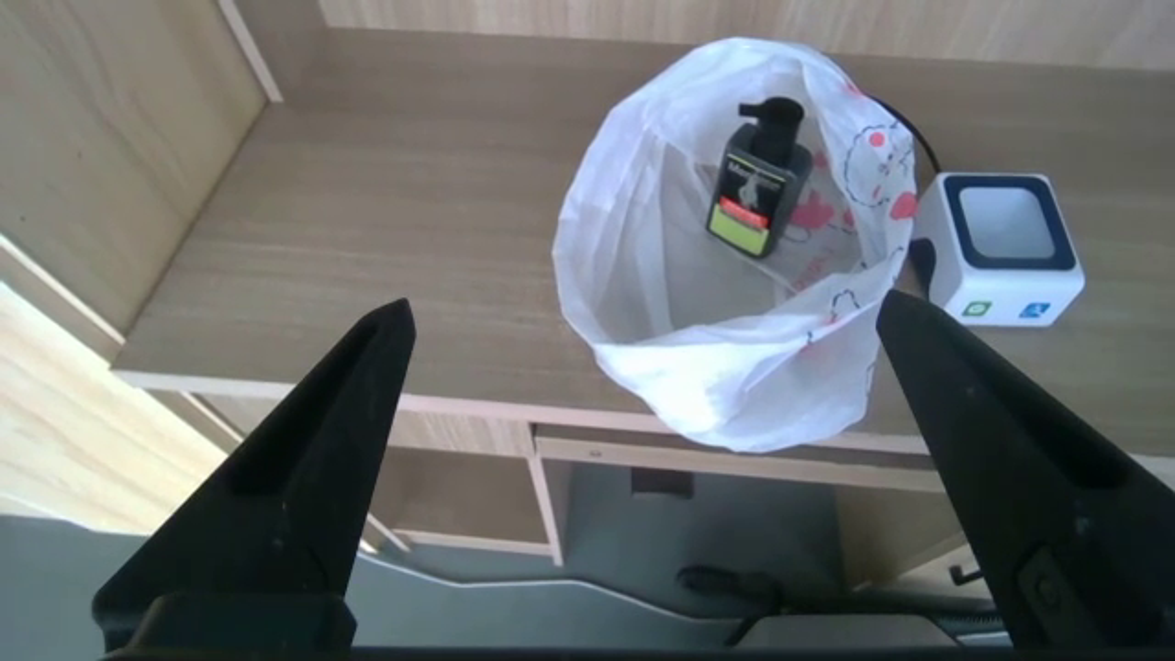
Prompt: Looking at the shopping bag, how wide is it? Answer in a sentence.
Response: The physical width of the shopping bag comes out to 0.248m.

Prompt: Need depth of the shopping bag from the camera. Answer in a sentence.
Response: The z-distance from the camera to the shopping bag is 0.491m.

Prompt: What's the camera's distance to the scanner? Answer in a sentence.
Response: In this image, the depth of the scanner is roughly 0.446m.

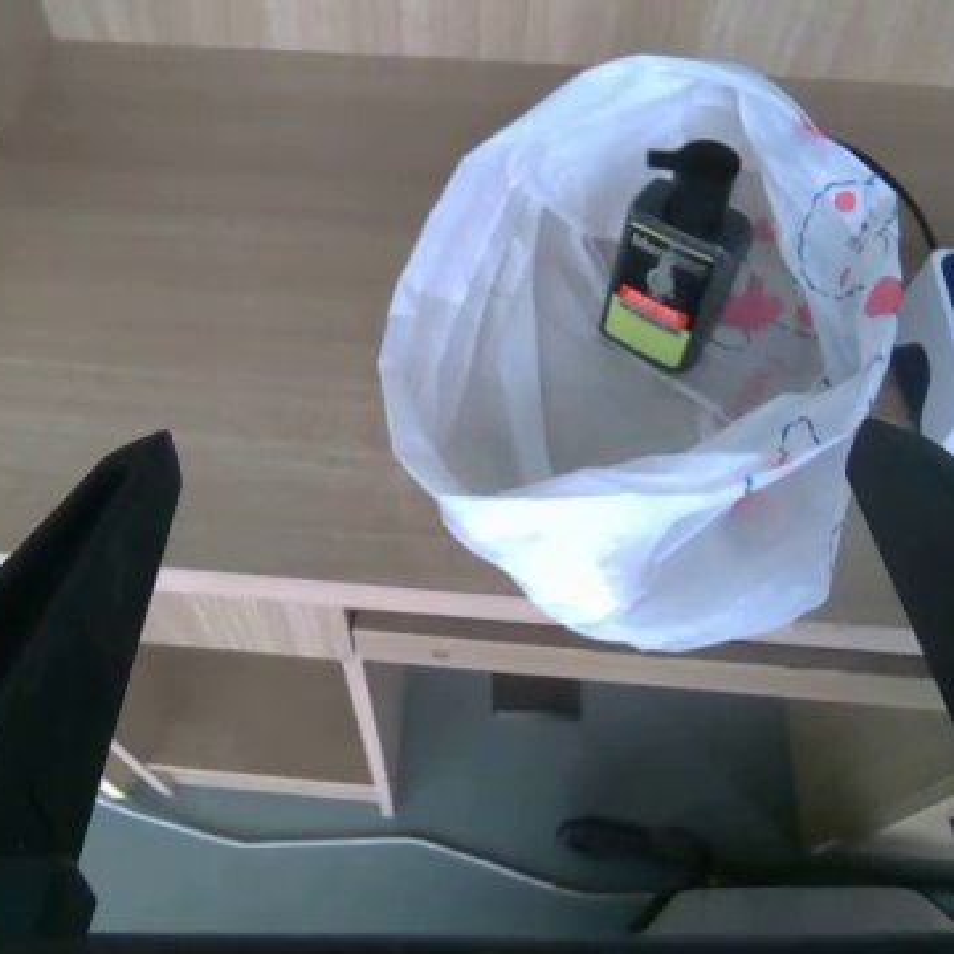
Prompt: Looking at the bag, how wide is it? Answer in a sentence.
Response: The physical width of the bag comes out to 0.250m.

Prompt: Need depth of the bag from the camera. Answer in a sentence.
Response: The z-distance from the camera to the bag is 0.371m.

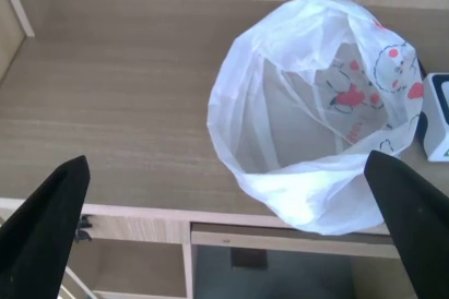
Prompt: Need depth of the bag from the camera. Answer in a sentence.
Response: The z-distance from the camera to the bag is 0.530m.

